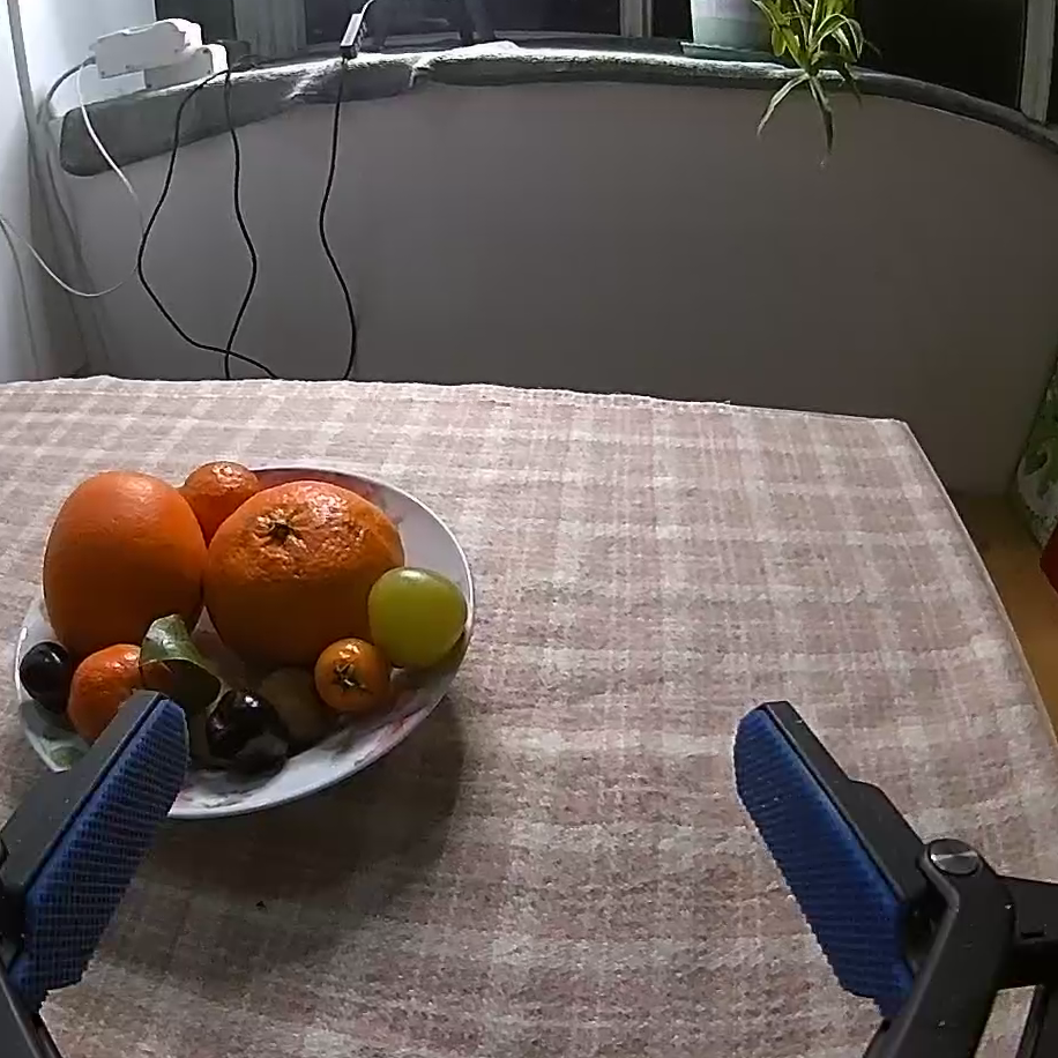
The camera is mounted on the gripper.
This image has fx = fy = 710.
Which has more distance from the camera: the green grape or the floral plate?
the floral plate
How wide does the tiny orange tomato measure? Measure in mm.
roughly 25 millimetres
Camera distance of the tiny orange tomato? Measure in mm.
roughly 214 millimetres
